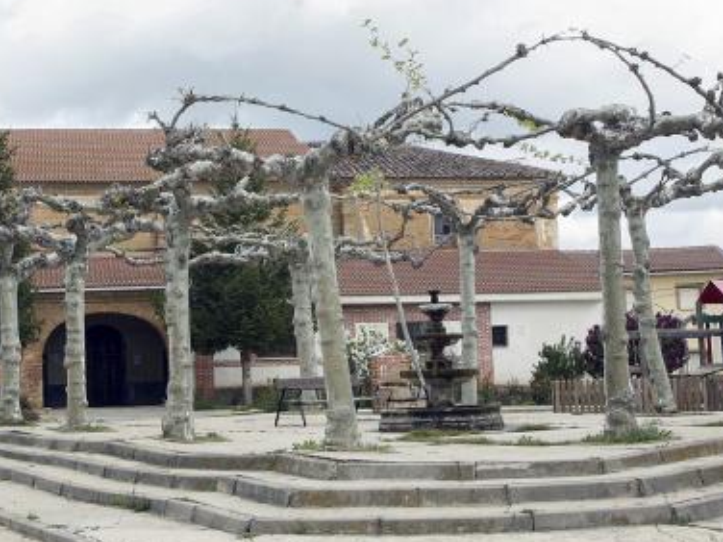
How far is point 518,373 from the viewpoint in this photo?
36431 mm

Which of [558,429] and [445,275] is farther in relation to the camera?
[445,275]

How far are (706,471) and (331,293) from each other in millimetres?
4227

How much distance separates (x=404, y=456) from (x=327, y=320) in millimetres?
1929

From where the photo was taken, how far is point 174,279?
52.6 ft

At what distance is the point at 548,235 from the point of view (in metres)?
45.4

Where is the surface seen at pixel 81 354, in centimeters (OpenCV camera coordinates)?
(-451, 135, 1919)

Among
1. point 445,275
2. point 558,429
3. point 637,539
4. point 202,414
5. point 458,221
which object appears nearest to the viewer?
point 637,539

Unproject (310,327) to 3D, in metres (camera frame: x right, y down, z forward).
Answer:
(-1.02, 1.13, 23.93)

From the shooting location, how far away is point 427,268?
3906 cm

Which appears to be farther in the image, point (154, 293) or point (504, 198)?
point (154, 293)

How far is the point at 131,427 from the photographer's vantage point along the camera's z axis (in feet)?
66.1

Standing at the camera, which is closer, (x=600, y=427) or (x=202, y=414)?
(x=600, y=427)

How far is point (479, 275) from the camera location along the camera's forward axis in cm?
3769

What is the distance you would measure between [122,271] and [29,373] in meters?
4.55

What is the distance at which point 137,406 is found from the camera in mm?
35984

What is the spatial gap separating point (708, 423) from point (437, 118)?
17.2ft

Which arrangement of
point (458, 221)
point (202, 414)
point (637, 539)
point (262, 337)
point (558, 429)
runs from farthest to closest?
point (262, 337)
point (202, 414)
point (458, 221)
point (558, 429)
point (637, 539)

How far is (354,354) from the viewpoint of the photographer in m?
30.2

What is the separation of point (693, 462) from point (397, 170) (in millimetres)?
32096

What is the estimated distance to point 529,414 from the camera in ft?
70.2

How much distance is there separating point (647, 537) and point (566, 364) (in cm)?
1849

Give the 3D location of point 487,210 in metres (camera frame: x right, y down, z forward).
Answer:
(2.20, -1.07, 21.29)
